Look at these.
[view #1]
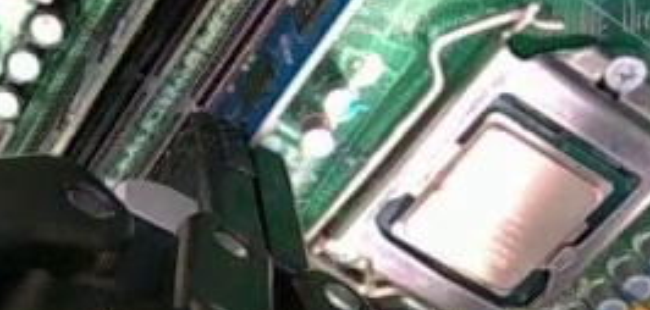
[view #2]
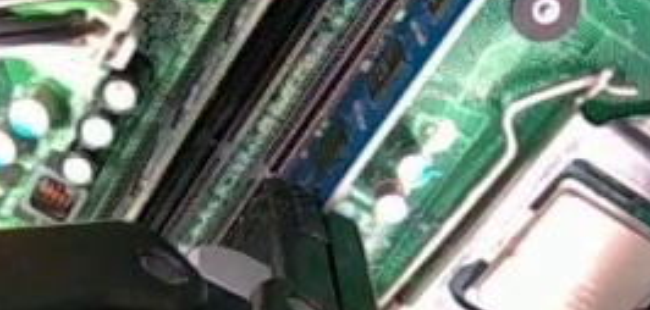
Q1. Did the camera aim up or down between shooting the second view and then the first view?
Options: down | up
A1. down

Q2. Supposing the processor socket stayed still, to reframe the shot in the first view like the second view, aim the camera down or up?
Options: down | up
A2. up

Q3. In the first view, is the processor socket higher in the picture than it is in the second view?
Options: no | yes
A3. yes

